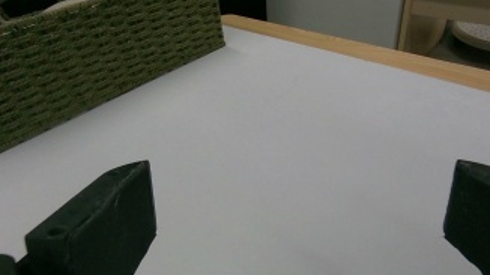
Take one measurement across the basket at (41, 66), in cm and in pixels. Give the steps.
True size ≈ 11.4 cm
Opposite edges: (64, 9), (97, 104)
Size in pixels = √((97 - 64)² + (104 - 9)²) = 101 px
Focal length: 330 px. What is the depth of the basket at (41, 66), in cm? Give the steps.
Depth = focal length × true size / size in pixels = 330 × 11.4 / 101 = 37.2 cm
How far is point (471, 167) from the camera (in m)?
0.086
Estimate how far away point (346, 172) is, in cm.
29.4
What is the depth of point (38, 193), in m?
0.311
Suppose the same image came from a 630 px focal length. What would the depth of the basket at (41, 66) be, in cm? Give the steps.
Depth = focal length × true size / size in pixels = 630 × 11.4 / 101 = 71.1 cm
